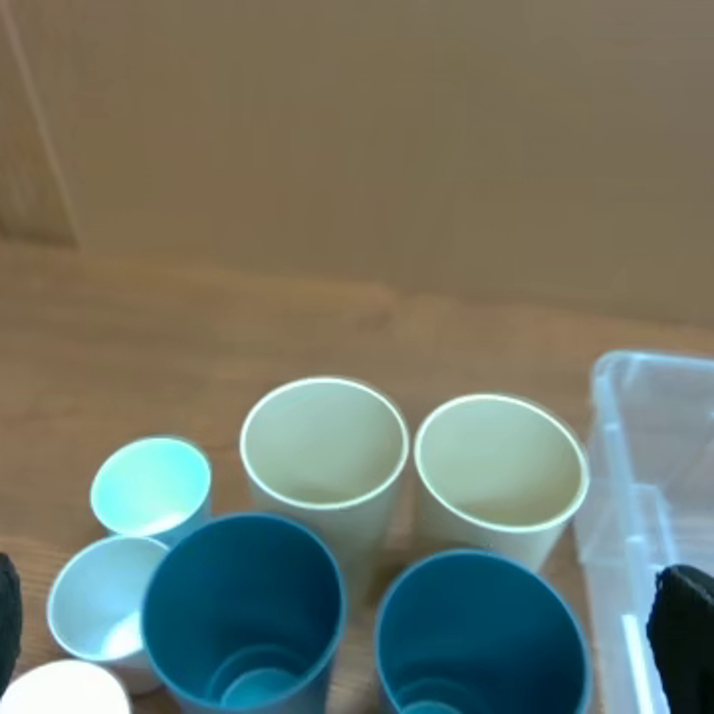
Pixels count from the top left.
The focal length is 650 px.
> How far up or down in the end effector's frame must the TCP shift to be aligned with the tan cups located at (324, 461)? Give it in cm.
17.8 down
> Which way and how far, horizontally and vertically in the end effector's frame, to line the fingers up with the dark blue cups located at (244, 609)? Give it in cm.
5.5 left and 21.8 down
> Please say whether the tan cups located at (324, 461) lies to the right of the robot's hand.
no
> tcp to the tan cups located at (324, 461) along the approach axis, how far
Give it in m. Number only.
0.286
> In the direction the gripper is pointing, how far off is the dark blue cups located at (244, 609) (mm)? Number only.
196
